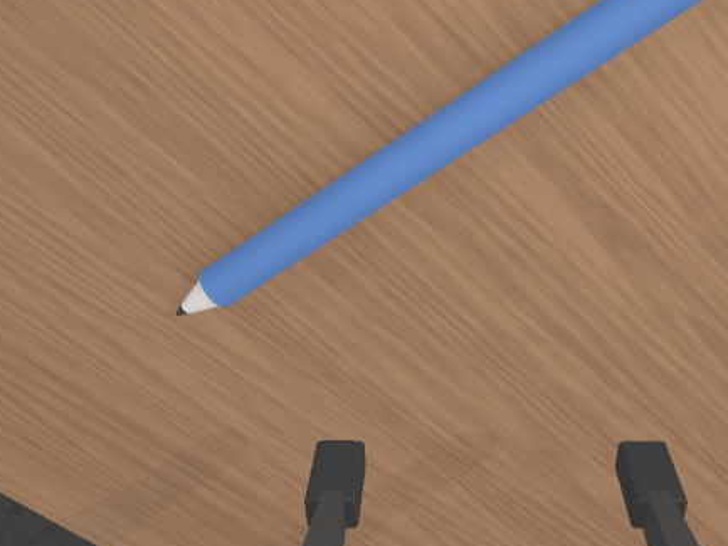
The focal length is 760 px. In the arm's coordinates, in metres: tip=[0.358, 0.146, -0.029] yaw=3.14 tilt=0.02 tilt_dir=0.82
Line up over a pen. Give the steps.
Pen: pixel (483, 113)
Where the gripper would land: (485, 358)
Error right in the picture ≈ -0.003 m
Error up in the picture ≈ 0.064 m
Picture right, in the arm's axes = (cos(yaw), sin(yaw)) = (cos(3.14), sin(3.14)) = (-1.000, 0.002)
Picture up, in the arm's axes = (-sin(yaw), cos(yaw)) = (-0.002, -1.000)
Move = error right · picture right + error up · picture up = -0.003 · (-1.000, 0.002) + 0.064 · (-0.002, -1.000) = (0.003, -0.064) m
New position = tip + move = (0.358, 0.146) + (0.003, -0.064) = (0.361, 0.082) m
Distance to move = √(0.003² + (-0.064)²) = 0.064 m
Lined up before moving (within 0.02 m)? 0.064 ≥ 0.02, so no
